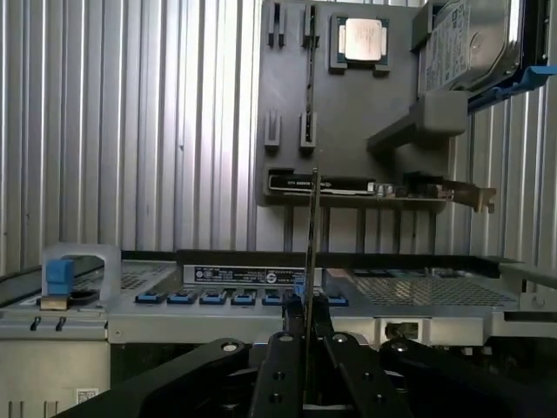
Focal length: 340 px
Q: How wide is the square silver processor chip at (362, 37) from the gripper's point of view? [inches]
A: 1.7 in.
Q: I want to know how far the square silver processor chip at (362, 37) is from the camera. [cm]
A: 34.3 cm.
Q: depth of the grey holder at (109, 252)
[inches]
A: 9.1 in.
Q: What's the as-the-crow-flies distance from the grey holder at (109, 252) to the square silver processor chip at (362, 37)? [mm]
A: 307 mm.
